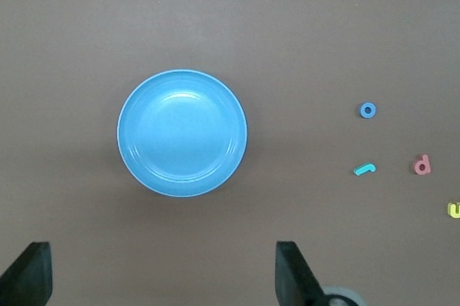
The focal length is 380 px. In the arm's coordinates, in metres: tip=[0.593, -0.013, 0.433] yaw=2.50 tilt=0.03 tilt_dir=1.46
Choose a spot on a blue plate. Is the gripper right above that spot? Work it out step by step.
Blue plate: pixel (182, 124)
Going straight down, the gripper lands at: (178, 114)
Error right in the picture ≈ 0.006 m
Error up in the picture ≈ -0.016 m
Picture right, in the arm's axes = (cos(yaw), sin(yaw)) = (cos(2.50), sin(2.50)) = (-0.801, 0.598)
Picture up, in the arm's axes = (-sin(yaw), cos(yaw)) = (-0.598, -0.801)
Move = error right * picture right + error up * picture up = 0.006 * (-0.801, 0.598) + (-0.016) * (-0.598, -0.801) = (0.005, 0.016) m
New position = tip + move = (0.593, -0.013) + (0.005, 0.016) = (0.598, 0.003) m
Length of the move = sqrt(0.005^2 + 0.016^2) = 0.017 m
Lined up (within 0.02 m)? 0.017 < 0.02, so yes
